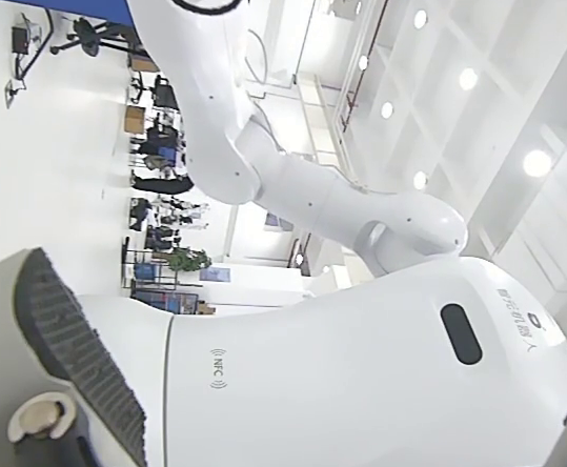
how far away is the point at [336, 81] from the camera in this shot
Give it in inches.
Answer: Close to 382.2 inches.
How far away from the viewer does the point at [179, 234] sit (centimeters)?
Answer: The camera is 814.4 centimeters from the point at [179, 234].
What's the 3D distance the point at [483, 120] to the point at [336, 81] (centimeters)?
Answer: Somewhere around 394.4 centimeters.
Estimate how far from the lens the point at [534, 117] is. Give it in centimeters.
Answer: 550.8 centimeters from the camera.
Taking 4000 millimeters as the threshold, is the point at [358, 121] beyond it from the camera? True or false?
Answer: True
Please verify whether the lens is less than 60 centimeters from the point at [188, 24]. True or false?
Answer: True
